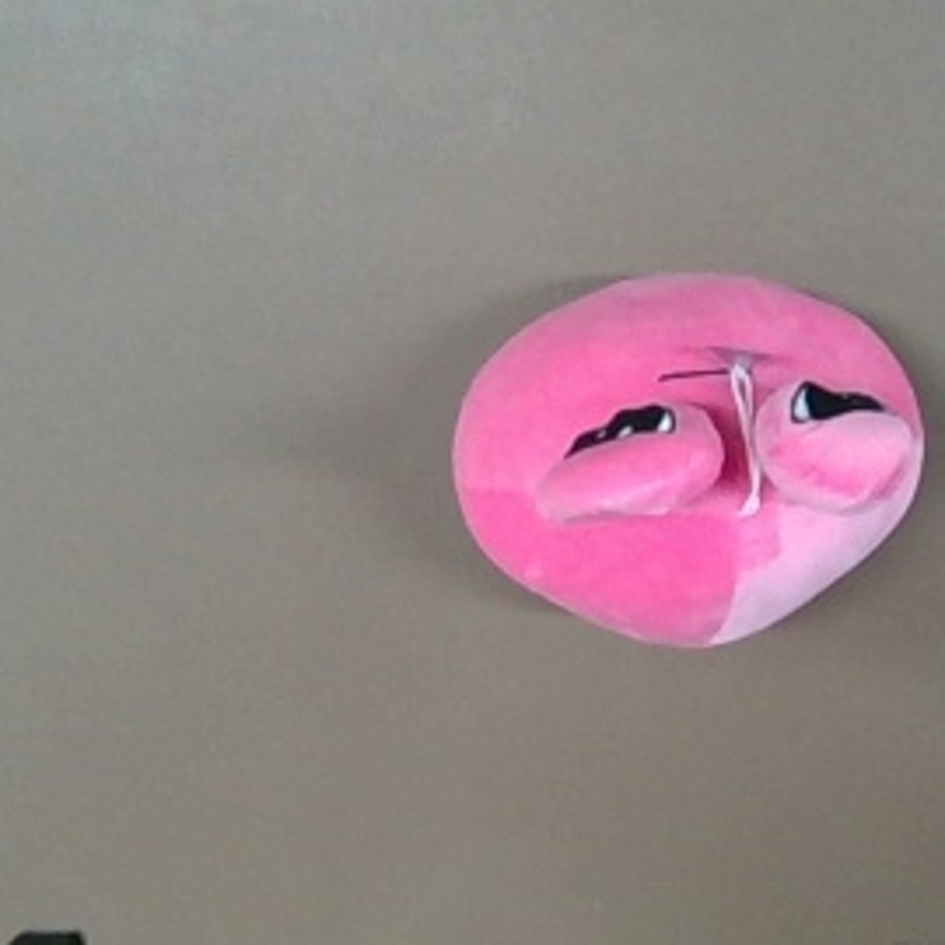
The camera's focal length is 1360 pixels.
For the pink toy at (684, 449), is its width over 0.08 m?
Yes.
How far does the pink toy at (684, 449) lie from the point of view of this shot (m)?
0.439 m.
